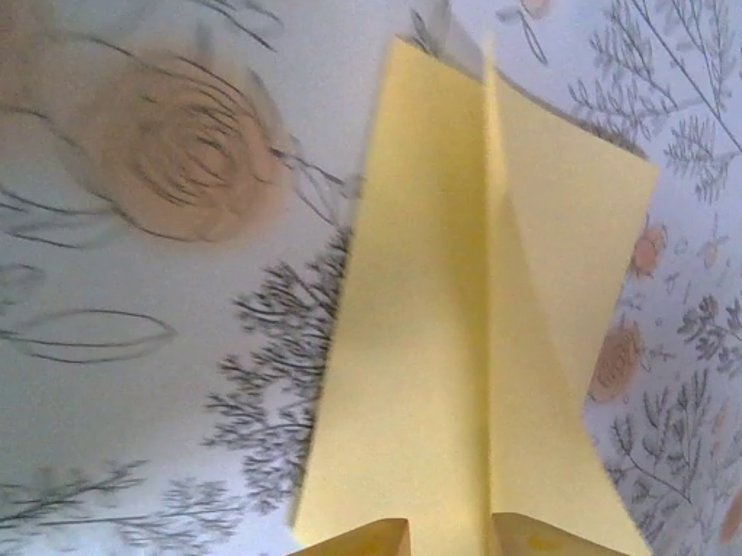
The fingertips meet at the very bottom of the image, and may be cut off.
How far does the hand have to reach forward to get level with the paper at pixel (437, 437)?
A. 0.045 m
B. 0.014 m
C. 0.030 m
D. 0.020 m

A.

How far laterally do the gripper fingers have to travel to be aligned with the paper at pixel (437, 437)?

0.003 m to the left

